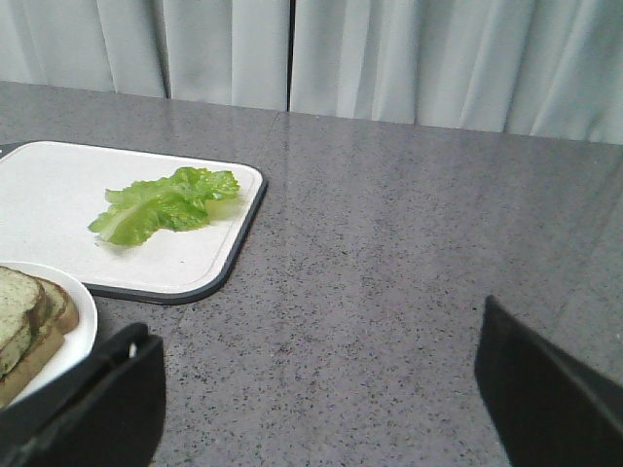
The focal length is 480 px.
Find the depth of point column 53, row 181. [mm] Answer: ~531mm.
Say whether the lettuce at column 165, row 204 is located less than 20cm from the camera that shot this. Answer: No.
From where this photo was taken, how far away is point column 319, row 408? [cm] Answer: ~31.8cm.
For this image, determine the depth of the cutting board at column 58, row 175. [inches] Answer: ~21.3in.
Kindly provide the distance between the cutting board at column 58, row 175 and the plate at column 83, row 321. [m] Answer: ~0.257m.
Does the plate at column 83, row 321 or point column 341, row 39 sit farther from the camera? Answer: Point column 341, row 39.
